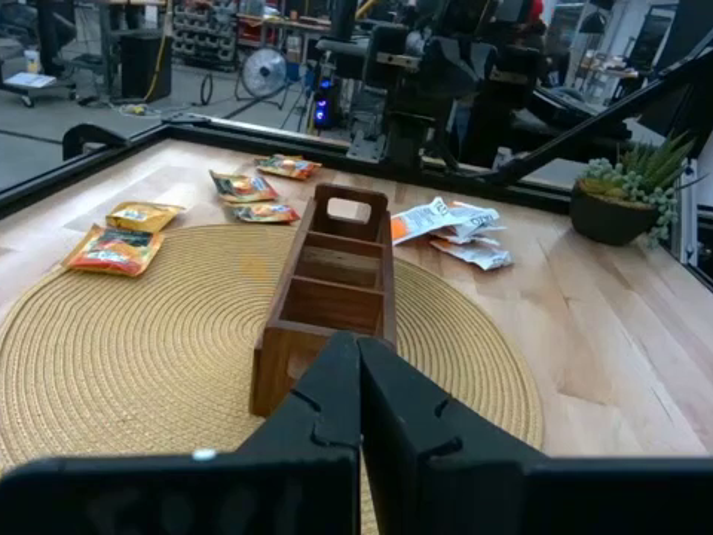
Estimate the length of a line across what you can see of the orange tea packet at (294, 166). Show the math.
True span: about 9.2 cm
Edges: (256, 160), (316, 170)
Apparent span = sqrt((316 - 256)^2 + (170 - 160)^2) = 61 px
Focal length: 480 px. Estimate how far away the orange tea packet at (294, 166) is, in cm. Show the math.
Depth = focal length * true span / apparent span = 480 * 9.2 / 61 = 72.4 cm
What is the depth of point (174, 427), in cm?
26.4
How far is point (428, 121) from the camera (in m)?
0.679
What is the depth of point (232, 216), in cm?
53.0
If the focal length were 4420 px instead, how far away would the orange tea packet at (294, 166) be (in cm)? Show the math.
Depth = focal length * true span / apparent span = 4420 * 9.2 / 61 = 666.6 cm
